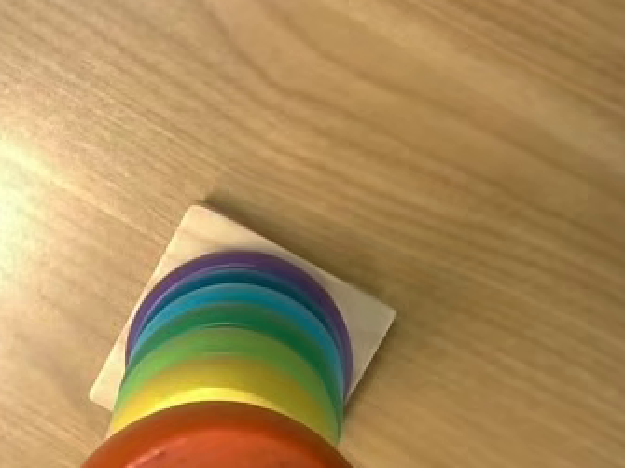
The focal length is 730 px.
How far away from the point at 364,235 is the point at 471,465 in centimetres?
10.0

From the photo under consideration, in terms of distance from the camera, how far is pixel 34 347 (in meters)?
0.274

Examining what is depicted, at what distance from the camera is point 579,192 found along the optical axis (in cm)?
28.5

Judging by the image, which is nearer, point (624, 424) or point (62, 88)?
point (62, 88)

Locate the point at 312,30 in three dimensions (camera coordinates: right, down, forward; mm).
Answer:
(-1, -75, 274)

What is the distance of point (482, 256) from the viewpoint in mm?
284

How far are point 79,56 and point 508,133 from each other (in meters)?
0.163

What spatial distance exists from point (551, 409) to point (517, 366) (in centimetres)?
2.2

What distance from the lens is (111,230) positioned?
0.895 feet

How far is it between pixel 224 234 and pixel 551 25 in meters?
0.142

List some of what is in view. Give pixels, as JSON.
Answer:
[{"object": "yellow ring", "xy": [226, 379]}, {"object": "orange ring", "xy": [215, 455]}]

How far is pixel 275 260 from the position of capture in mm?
246

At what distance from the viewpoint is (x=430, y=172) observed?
281 millimetres

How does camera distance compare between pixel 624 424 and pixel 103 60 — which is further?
pixel 624 424

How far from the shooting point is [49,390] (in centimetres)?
27.5

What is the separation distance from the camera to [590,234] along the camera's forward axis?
287 mm

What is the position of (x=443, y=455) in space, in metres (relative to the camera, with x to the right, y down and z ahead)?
(0.050, 0.087, 0.289)
